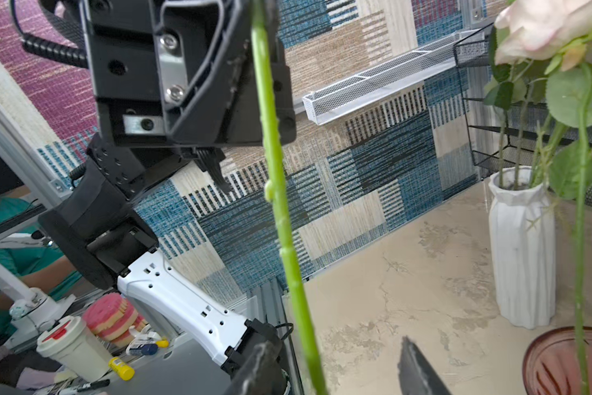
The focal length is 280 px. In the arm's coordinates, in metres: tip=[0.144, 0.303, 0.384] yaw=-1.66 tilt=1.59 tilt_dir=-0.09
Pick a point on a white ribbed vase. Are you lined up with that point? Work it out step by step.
White ribbed vase: pixel (521, 251)
Spot straight below the gripper: below the picture
Error right in the picture ≈ 0.204 m
Error up in the picture ≈ 0.250 m
Picture right, in the arm's axes = (cos(yaw), sin(yaw)) = (cos(-1.66), sin(-1.66)) = (-0.089, -0.996)
Picture up, in the arm's axes = (-sin(yaw), cos(yaw)) = (0.996, -0.089)
Move = error right * picture right + error up * picture up = 0.204 * (-0.089, -0.996) + 0.250 * (0.996, -0.089) = (0.231, -0.225) m
Target = tip + move = (0.144, 0.303) + (0.231, -0.225) = (0.375, 0.078) m
Length of the move = sqrt(0.231^2 + (-0.225)^2) = 0.322 m
Lined up (within 0.02 m)? 0.322 >= 0.02, so no
